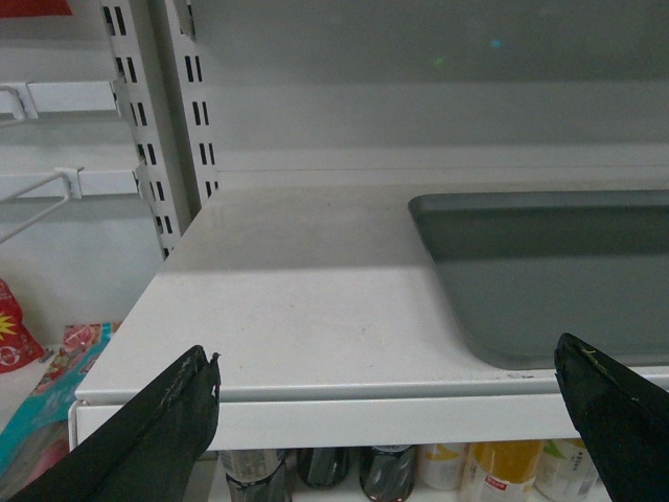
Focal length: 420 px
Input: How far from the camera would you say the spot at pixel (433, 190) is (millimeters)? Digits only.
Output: 528
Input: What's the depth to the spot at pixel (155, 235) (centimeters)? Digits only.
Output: 58.4
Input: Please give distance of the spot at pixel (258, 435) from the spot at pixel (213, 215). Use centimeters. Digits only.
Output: 29.3
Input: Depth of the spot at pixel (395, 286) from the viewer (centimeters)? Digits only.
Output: 34.3
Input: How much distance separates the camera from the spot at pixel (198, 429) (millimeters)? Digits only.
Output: 91
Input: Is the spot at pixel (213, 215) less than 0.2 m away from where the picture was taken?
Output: no
